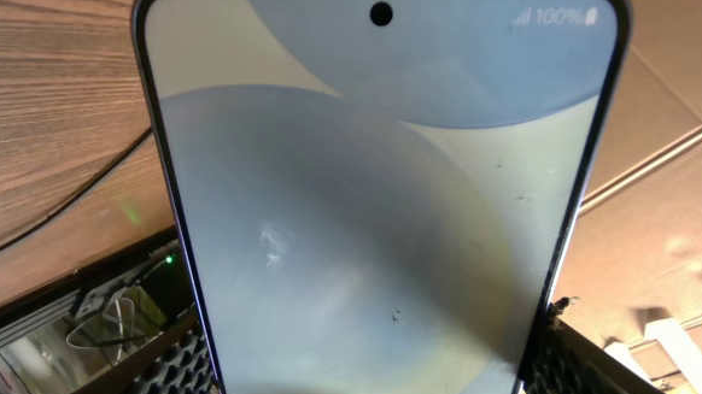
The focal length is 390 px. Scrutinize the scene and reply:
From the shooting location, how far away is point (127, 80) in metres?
0.245

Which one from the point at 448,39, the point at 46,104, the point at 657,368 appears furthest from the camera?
the point at 657,368

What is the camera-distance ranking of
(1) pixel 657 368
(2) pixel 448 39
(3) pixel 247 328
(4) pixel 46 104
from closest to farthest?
(2) pixel 448 39, (3) pixel 247 328, (4) pixel 46 104, (1) pixel 657 368

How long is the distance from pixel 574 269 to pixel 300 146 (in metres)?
0.911

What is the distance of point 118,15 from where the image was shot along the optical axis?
7.97 inches

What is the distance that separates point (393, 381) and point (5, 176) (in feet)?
0.875

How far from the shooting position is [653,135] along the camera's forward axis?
0.685 meters

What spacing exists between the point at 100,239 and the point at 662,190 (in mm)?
884

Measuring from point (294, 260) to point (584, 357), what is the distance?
0.186ft

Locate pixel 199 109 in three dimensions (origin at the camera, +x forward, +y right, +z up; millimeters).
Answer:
(66, -26, 15)

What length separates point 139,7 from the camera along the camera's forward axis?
0.060m

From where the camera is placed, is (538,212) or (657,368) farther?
(657,368)

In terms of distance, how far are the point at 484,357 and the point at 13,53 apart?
23.1 cm

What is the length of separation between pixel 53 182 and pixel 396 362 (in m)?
0.286

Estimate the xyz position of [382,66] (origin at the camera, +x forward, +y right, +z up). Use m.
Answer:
(0.063, 0.005, 0.021)

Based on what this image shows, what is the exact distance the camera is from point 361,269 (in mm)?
81

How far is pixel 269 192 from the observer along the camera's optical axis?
0.073 metres

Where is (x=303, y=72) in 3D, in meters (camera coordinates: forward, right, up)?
(0.064, -0.008, 0.020)

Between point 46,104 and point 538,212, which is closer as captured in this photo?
point 538,212

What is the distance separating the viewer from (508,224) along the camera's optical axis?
7.5 centimetres

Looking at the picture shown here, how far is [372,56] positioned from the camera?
6.2 centimetres

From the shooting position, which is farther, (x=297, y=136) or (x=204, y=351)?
(x=204, y=351)

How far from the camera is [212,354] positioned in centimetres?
9.2
